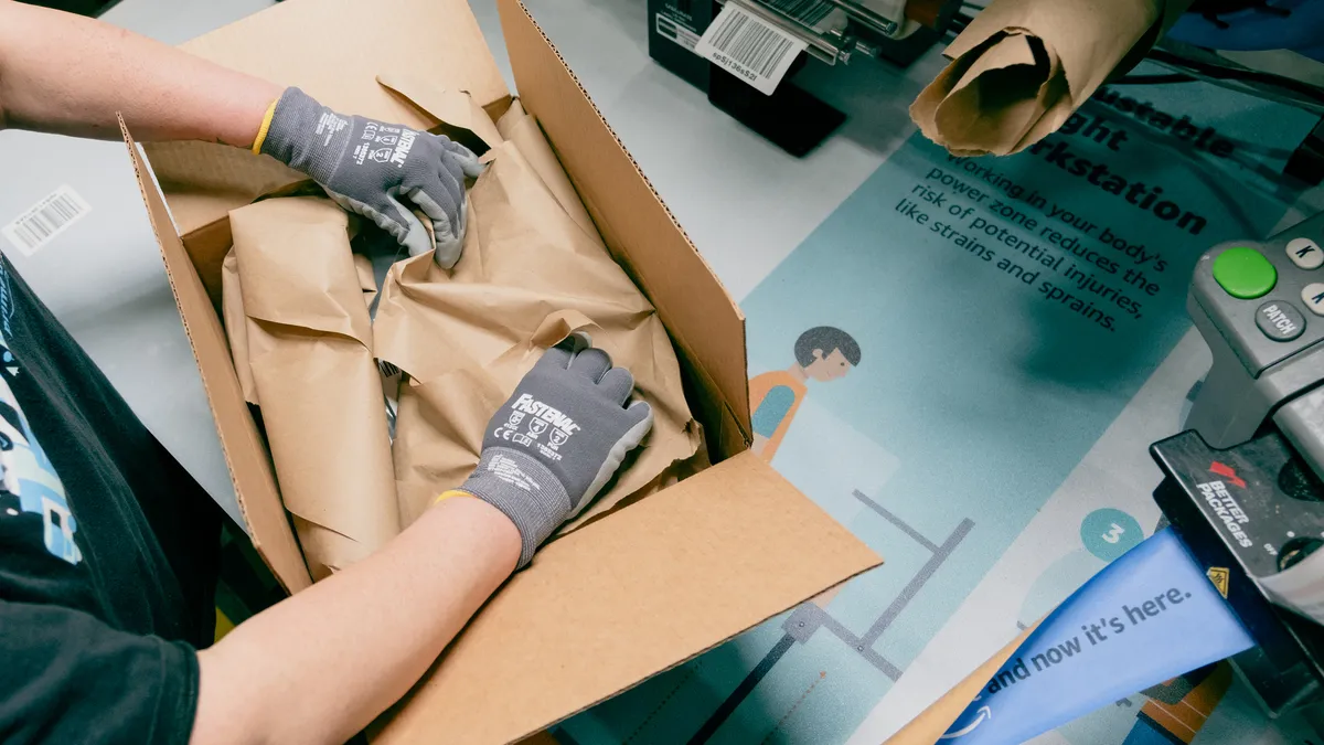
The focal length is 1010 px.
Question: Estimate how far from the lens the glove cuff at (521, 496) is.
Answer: 83.8 centimeters.

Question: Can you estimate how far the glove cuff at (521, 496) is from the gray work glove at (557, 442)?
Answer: 6.6 centimeters.

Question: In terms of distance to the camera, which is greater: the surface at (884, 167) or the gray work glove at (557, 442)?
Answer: The surface at (884, 167).

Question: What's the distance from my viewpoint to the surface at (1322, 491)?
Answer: 74.0 centimeters.

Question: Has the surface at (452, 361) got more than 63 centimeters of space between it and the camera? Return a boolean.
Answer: True

